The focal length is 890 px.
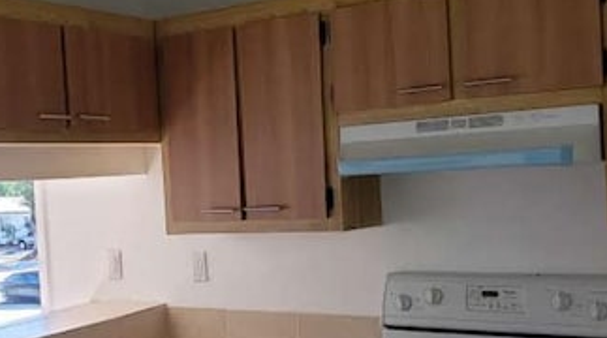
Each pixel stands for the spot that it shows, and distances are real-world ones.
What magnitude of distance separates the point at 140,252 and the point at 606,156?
1852 mm

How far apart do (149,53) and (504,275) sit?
144 cm

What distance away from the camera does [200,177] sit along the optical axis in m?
3.12

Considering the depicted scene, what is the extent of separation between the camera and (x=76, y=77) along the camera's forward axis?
2895 millimetres

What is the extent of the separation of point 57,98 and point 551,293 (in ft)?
5.48

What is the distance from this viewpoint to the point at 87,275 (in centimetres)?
367

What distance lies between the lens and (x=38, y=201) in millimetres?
3706

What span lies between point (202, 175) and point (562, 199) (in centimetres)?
119

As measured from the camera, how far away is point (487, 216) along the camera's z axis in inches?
117

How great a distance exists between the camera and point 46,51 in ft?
9.17

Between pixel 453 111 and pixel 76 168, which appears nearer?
pixel 453 111

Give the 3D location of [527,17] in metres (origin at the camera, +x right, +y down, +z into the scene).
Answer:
(0.63, -0.42, 2.60)

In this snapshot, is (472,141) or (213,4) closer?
(472,141)

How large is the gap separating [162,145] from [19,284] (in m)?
1.16

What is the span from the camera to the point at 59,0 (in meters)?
3.38

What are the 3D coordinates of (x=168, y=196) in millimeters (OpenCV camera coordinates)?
(-490, 99, 3212)

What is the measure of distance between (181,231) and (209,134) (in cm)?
38

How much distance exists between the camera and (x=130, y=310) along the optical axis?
11.2ft

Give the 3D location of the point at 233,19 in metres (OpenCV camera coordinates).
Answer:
(-0.24, -0.51, 3.04)

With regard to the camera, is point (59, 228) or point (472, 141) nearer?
point (472, 141)

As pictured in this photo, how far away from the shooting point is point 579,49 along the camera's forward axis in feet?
8.35
